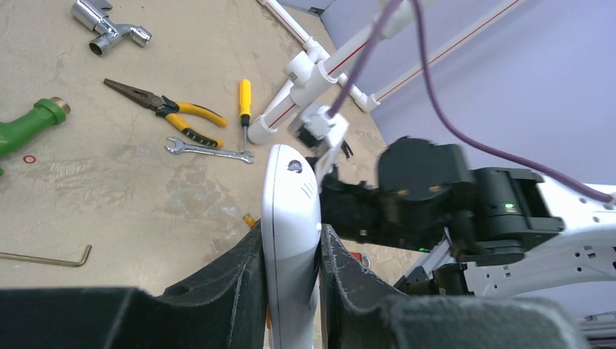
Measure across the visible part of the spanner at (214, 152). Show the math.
True span ≈ 12.5 cm
Edge pixels: (171, 145), (254, 160)
Apparent span = √((254 − 171)² + (160 − 145)²) = 84 px
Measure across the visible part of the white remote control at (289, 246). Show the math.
True span ≈ 1.9 cm
Edge pixels: (263, 246), (317, 246)
Apparent span = 317 − 263 = 54 px
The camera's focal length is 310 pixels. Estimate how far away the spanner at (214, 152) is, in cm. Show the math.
Depth = focal length × true span / apparent span = 310 × 12.5 / 84 = 46.1 cm
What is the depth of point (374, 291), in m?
0.073
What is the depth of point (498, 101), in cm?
70.7
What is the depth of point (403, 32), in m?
0.807
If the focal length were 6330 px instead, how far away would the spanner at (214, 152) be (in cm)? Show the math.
Depth = focal length × true span / apparent span = 6330 × 12.5 / 84 = 942.0 cm
